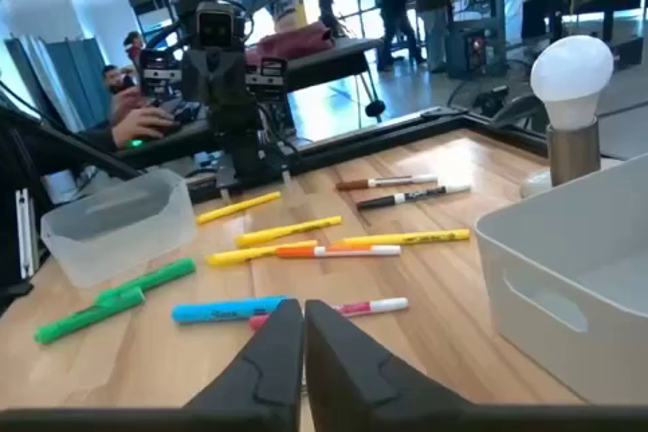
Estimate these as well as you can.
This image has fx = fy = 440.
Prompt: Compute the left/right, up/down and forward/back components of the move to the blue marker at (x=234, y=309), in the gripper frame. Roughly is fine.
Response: Go 0.04 m left, 0.14 m down and 0.26 m forward.

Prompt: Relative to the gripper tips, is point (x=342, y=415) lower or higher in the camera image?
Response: Point (x=342, y=415) is lower in the camera image.

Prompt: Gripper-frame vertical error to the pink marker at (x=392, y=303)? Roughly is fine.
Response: In the gripper frame, the vertical correction needed to align with the pink marker at (x=392, y=303) is 0.12 m down.

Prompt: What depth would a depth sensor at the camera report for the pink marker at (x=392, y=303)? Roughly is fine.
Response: The depth is 0.36 m.

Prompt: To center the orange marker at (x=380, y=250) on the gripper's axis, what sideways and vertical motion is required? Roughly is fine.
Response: Go 0.11 m right and 0.10 m down.

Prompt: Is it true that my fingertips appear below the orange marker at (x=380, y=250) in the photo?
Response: Yes.

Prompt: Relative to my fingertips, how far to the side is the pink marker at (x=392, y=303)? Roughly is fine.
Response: For the pink marker at (x=392, y=303): 0.10 m right.

